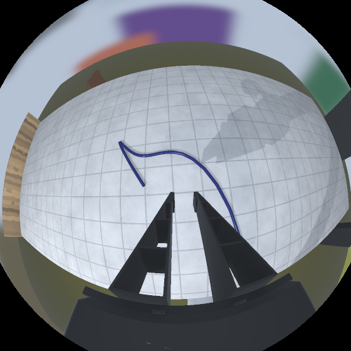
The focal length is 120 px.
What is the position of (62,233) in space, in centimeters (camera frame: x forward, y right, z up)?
(21.2, -32.5, -16.8)

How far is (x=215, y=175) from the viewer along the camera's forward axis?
0.752ft

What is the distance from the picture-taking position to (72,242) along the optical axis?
20.6 centimetres

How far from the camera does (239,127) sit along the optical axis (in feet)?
0.835

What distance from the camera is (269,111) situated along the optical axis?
268 mm

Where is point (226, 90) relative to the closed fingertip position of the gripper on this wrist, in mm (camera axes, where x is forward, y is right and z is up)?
(147, 148, 295)

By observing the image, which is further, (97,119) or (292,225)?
(97,119)

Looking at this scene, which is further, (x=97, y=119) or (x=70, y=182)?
(x=97, y=119)

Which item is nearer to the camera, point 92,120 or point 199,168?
point 199,168

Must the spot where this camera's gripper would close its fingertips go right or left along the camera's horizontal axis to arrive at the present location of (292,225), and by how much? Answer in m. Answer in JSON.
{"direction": "right", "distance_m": 0.277}

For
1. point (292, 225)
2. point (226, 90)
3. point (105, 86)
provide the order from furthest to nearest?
point (105, 86) > point (226, 90) > point (292, 225)

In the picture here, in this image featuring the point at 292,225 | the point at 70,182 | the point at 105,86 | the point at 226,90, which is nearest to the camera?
the point at 292,225

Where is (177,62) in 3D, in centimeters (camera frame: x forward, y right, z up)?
(155.5, 2.9, 208.1)

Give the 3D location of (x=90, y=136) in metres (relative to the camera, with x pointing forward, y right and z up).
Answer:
(0.281, -0.246, 0.112)

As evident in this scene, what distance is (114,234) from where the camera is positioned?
0.690 feet

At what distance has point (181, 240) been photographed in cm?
20.2

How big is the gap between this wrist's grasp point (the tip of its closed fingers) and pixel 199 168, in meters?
0.104

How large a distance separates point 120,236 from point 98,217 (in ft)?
0.220

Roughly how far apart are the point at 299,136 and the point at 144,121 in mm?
497

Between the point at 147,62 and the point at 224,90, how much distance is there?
2.526 meters

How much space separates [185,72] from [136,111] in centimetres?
24.7

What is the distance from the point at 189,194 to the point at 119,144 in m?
0.192

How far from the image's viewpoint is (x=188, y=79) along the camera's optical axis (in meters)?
0.317

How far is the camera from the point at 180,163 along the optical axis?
0.787 feet

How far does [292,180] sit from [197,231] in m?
0.275

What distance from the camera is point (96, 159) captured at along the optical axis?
0.259 m
